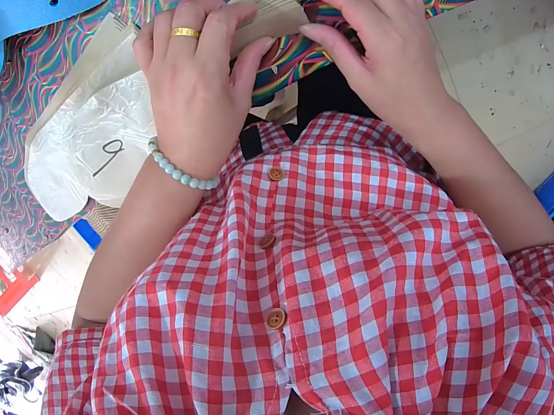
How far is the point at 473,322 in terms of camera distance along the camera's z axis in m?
0.13

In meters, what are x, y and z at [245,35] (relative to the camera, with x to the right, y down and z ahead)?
(-0.026, -0.134, 0.221)

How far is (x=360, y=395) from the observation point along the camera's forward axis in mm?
126

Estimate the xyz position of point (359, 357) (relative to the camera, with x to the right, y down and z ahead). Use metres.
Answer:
(0.038, 0.071, 0.133)

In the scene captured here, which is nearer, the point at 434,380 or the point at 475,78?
the point at 434,380

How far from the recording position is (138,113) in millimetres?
275

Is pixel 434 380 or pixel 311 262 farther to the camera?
pixel 311 262

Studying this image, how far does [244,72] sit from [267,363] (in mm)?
200

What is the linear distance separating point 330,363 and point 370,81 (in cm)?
18.4

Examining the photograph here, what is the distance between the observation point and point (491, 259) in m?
0.14

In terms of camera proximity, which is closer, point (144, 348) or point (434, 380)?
point (434, 380)

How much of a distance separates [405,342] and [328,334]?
1.53 inches

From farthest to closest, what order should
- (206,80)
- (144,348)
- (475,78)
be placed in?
(475,78) → (206,80) → (144,348)

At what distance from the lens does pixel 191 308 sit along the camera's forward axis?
15.8 cm

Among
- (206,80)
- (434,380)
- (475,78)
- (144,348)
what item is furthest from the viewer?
(475,78)

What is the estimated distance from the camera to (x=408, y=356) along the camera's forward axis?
0.433ft

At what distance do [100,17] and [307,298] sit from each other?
31.4cm

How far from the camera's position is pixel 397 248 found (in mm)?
158

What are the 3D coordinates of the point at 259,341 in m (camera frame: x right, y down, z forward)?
(-0.009, 0.073, 0.160)

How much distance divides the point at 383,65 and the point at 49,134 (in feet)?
1.25

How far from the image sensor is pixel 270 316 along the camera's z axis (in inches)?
6.54

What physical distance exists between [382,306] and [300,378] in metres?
0.05

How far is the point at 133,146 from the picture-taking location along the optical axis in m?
0.30
